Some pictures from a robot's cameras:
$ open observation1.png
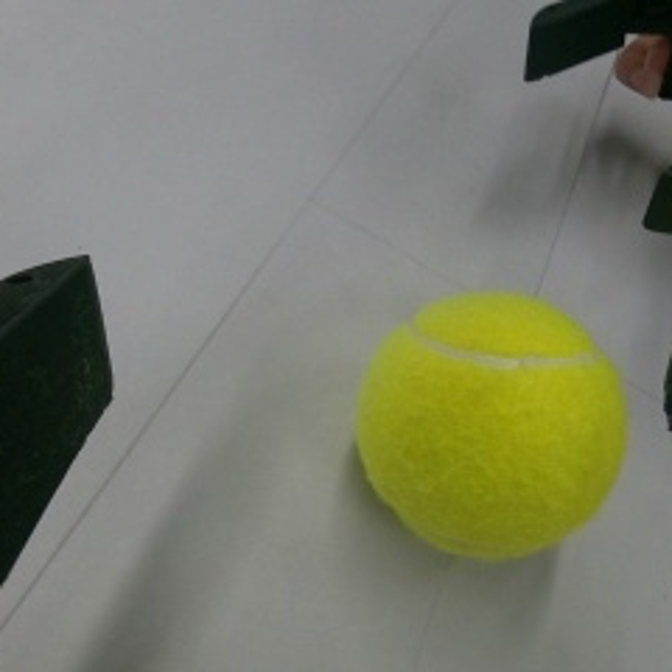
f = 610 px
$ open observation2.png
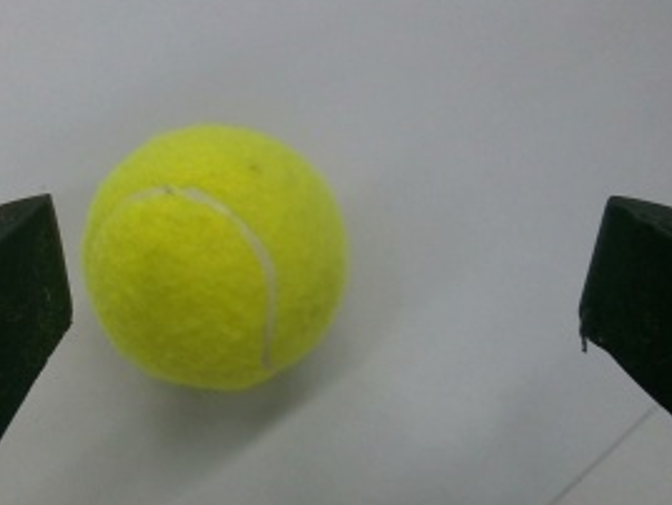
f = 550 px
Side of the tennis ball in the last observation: left.
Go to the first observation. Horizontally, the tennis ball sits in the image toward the right.
